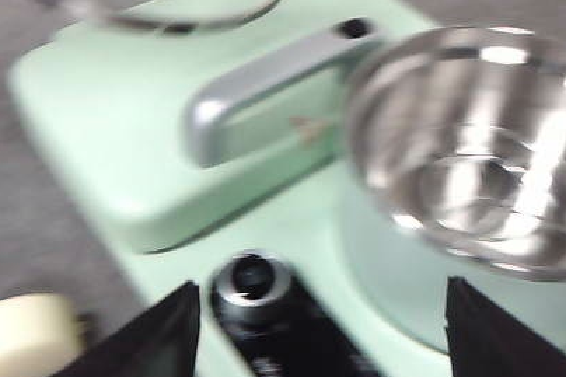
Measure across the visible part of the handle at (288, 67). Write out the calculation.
True span ≈ 12.4 cm
Edges: (186, 143), (357, 18)
Span in pixels = √((357 − 186)² + (143 − 18)²) = 212 px
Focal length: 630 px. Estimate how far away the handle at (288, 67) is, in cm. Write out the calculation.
Depth = focal length × true span / span in pixels = 630 × 12.4 / 212 = 36.8 cm
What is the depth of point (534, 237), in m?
0.317
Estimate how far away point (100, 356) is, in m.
0.091
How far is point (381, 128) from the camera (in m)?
0.327
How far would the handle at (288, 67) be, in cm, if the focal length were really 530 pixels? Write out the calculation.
Depth = focal length × true span / span in pixels = 530 × 12.4 / 212 = 31.0 cm
